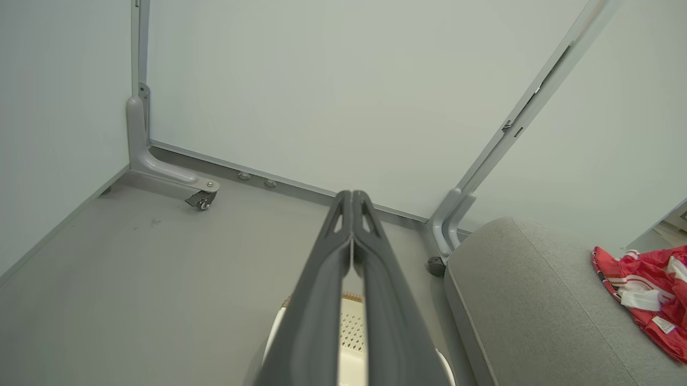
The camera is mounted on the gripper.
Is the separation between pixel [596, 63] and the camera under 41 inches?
Yes
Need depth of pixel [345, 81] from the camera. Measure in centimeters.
Roughly 67.2 centimeters
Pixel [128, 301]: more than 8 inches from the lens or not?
Yes
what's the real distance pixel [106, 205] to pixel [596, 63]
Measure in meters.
Roughly 1.307 meters
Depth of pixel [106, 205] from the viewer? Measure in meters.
Roughly 0.610 meters
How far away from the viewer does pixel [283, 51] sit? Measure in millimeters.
Roughly 624 millimeters
